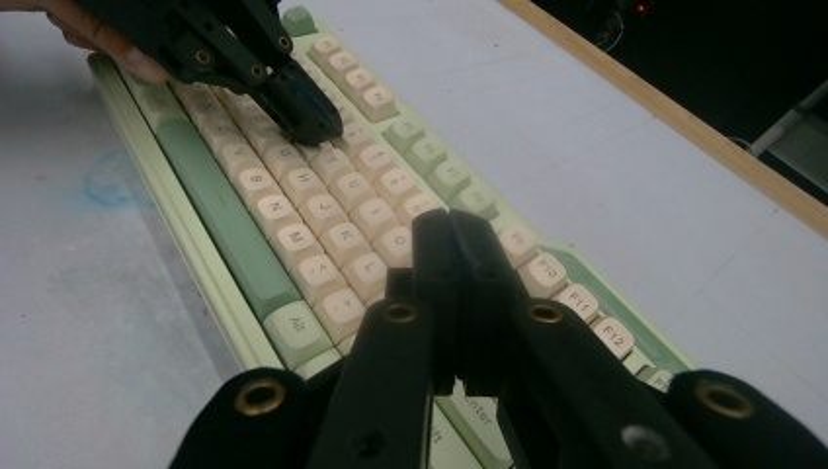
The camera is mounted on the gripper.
width check, the long green spacebar at column 260, row 274 vs 3 centimetres: is it wider No.
Tell me the distance from the viewpoint to the keyboard at column 288, row 215. Round it. ~19 centimetres.
